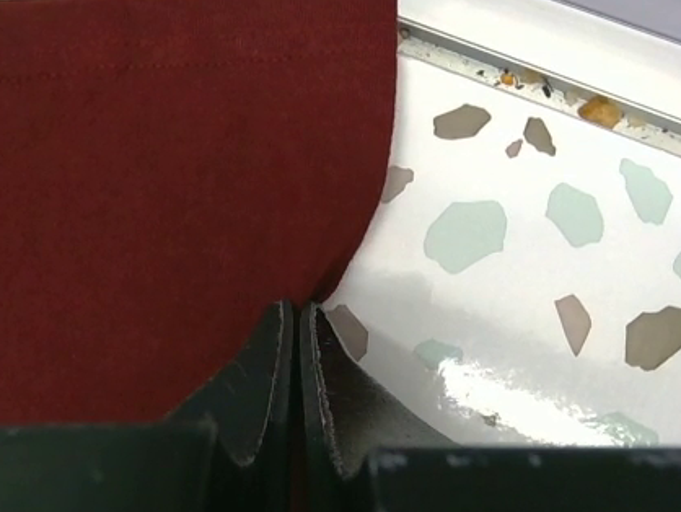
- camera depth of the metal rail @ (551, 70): 6.8 inches
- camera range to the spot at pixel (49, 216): 6.2 inches
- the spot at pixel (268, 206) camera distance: 6.1 inches
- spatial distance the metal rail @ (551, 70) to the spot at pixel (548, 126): 0.9 inches
